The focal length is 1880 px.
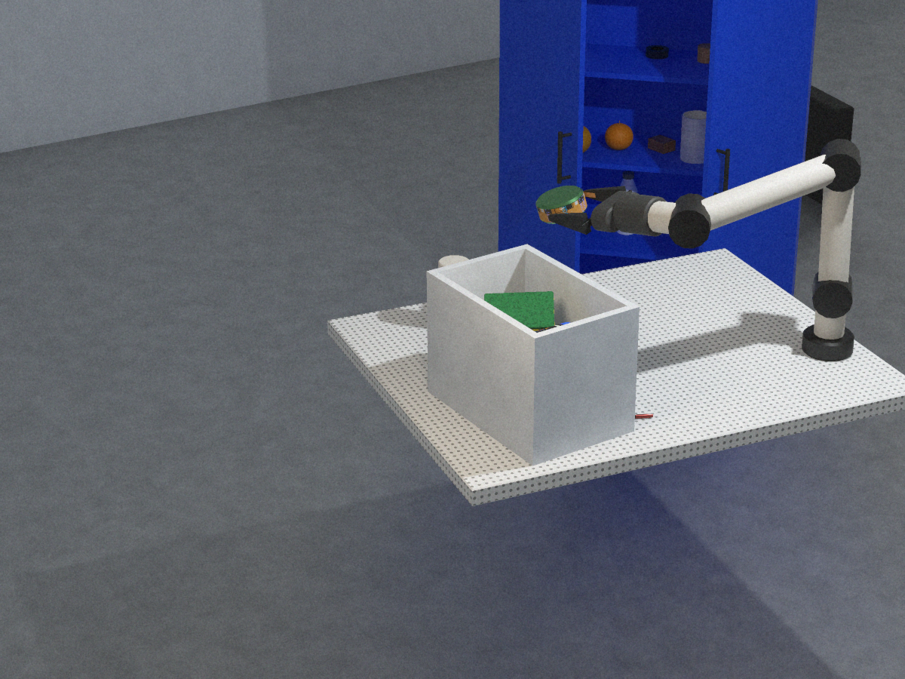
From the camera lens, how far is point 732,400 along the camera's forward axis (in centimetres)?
309.9

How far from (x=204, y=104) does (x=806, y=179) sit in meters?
3.732

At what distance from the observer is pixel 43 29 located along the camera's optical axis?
19.883ft

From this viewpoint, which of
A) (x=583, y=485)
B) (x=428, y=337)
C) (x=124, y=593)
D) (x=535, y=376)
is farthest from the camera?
(x=583, y=485)

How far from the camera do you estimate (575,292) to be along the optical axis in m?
3.027

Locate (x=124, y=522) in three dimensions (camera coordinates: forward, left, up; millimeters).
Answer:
(4064, 710, -396)

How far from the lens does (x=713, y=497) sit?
414.6cm

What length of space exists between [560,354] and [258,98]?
3909 millimetres

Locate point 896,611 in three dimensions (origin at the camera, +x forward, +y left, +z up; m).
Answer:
(3.745, -0.886, -0.543)

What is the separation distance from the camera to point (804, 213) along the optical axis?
5633 millimetres

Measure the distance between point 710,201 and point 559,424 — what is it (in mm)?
449

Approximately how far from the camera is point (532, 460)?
114.42 inches

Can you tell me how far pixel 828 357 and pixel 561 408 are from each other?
1.909 feet

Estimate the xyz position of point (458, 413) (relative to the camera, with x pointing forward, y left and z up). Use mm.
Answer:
(3064, -9, -121)

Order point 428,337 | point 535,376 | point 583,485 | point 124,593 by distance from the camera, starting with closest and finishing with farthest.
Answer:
point 535,376 → point 428,337 → point 124,593 → point 583,485

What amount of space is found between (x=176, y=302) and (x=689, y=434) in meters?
2.389

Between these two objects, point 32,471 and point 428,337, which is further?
point 32,471

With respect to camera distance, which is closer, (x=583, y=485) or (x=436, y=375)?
(x=436, y=375)

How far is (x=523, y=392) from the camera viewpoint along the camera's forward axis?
2.879m

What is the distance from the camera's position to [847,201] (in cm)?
311.8

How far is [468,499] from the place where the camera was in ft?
9.398

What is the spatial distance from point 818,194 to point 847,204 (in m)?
2.625
